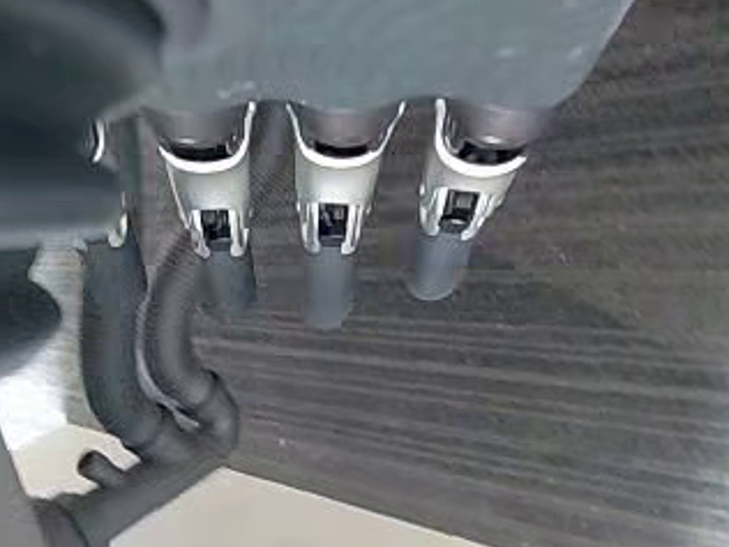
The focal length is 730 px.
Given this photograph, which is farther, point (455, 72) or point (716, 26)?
point (716, 26)

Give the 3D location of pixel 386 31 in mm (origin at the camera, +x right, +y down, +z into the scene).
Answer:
(2, -24, 83)

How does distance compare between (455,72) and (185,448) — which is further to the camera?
(185,448)

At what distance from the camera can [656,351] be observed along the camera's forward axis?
733 mm

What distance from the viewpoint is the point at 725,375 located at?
0.705 m

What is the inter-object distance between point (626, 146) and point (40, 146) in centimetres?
68.4

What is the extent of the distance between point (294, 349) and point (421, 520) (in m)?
0.290

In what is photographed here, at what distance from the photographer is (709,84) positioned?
0.647 metres

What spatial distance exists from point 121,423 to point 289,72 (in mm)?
473

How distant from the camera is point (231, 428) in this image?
0.594m

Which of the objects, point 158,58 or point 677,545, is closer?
point 158,58

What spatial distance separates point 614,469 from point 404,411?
0.254m

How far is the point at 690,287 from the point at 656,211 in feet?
0.244

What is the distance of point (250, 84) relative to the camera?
0.092 metres

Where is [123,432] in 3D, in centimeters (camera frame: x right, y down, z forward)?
(-17.8, 11.6, 51.5)

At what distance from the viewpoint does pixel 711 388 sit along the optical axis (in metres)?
0.716

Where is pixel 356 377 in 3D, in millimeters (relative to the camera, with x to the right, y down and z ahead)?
(-11, 136, 956)

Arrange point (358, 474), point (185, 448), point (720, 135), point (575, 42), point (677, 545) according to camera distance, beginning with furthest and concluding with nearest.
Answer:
1. point (358, 474)
2. point (677, 545)
3. point (720, 135)
4. point (185, 448)
5. point (575, 42)

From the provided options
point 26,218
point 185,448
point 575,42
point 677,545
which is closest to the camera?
point 26,218

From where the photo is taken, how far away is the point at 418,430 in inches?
36.53

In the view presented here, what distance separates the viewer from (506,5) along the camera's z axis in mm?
81

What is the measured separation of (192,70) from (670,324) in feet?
2.306

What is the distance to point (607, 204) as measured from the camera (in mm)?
716
